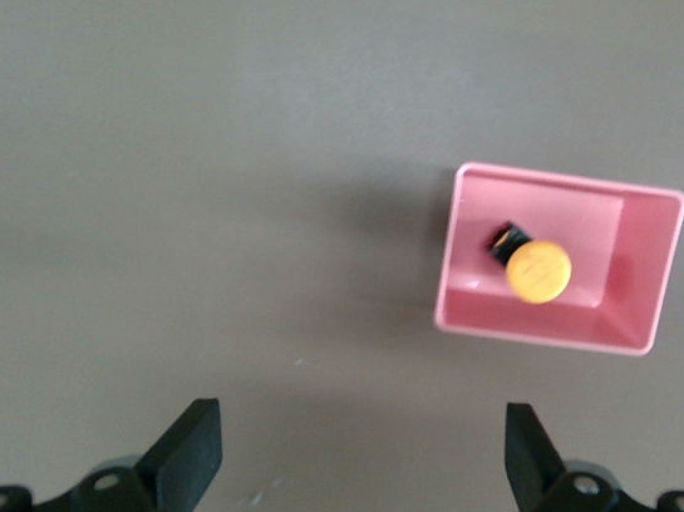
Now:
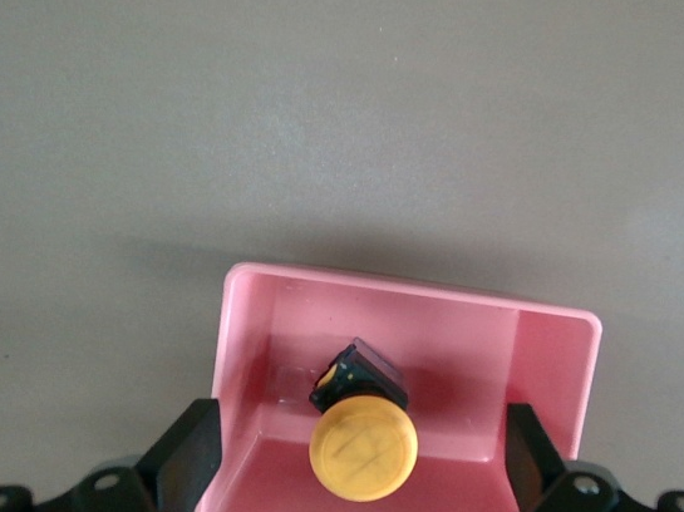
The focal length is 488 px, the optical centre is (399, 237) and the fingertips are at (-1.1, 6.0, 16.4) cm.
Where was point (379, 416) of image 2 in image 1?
[549, 251]
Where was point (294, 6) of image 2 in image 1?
out of view
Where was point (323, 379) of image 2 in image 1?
[498, 242]
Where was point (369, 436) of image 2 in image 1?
[544, 262]
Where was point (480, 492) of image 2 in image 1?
[592, 321]
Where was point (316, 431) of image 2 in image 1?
[512, 260]
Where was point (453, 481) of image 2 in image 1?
[575, 315]
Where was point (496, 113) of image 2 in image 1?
[611, 61]
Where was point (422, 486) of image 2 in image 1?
[557, 315]
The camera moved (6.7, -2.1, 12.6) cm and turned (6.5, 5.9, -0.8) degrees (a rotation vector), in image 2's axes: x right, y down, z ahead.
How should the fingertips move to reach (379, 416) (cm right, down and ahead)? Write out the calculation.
In image 1: (549, 251)
Lens distortion: small
Corrected for the turn = (549, 251) rotated by (-6.5, -5.9, 0.8) degrees = (496, 308)
Shift in x = 496 - 379 = 117 px
Pixels from centre = 496 - 399 = 97 px
Depth = (focal length * move right - pixels from centre * move ahead) / shift = (488 * 6.7 - 97 * 12.6) / 117 = (3269.6 - 1222.2) / 117 = 2047.4 / 117 = 17.5 cm
Right of the camera = (x - centre x) * depth / focal length = (379 - 399) * 17.5 / 488 = -0.7 cm
Down from the camera = (y - centre y) * depth / focal length = (416 - 237) * 17.5 / 488 = 6.4 cm
From the fingertips = (right, down, depth) - fingertips = (-0.7, 6.4, 17.5) - (-1.1, 6.0, 16.4) = (0.4, 0.4, 1.1) cm
If I closed now, would that point be between the fingertips? maybe
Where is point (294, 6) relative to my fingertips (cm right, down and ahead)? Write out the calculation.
In image 1: out of view, so can't triangulate
Depth by eye ~ 23.7 cm
Right of the camera = (x - centre x) * depth / focal length = (294 - 399) * 23.7 / 488 = -5.1 cm
Down from the camera = (y - centre y) * depth / focal length = (6 - 237) * 23.7 / 488 = -11.2 cm
From the fingertips = (right, down, depth) - fingertips = (-5.1, -11.2, 23.7) - (-1.1, 6.0, 16.4) = (-4.0, -17.2, 7.3) cm
If I closed now, would that point be between the fingertips? no
